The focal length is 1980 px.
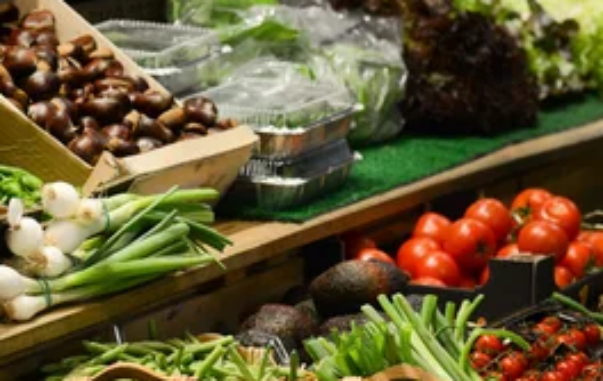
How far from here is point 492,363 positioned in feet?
14.9

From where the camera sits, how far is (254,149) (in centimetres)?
503

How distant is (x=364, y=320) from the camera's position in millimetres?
4742

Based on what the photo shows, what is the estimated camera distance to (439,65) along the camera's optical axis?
6161mm

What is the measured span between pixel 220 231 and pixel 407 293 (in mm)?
504

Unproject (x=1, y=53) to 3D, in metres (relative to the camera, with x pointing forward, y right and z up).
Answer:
(4.84, -0.74, 0.34)

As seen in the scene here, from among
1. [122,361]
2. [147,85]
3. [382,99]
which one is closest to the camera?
[122,361]

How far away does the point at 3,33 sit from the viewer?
16.5ft

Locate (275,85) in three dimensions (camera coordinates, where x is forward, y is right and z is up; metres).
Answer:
(5.43, -0.07, 0.29)

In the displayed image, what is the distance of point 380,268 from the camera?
494cm

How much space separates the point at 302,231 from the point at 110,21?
917mm

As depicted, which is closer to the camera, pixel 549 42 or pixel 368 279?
pixel 368 279

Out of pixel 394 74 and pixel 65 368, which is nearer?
pixel 65 368

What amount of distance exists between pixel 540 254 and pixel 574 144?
3.33ft

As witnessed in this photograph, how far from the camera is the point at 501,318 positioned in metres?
5.05

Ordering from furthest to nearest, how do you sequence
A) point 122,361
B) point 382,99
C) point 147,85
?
point 382,99, point 147,85, point 122,361

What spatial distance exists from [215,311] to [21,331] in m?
0.84

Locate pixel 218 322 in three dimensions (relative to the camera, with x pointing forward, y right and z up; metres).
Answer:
(4.86, -0.20, -0.33)

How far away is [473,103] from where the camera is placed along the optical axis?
6124 millimetres

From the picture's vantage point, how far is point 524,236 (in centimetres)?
547

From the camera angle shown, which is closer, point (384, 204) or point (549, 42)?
point (384, 204)

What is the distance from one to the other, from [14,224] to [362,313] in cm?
104

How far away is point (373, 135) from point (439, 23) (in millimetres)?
478
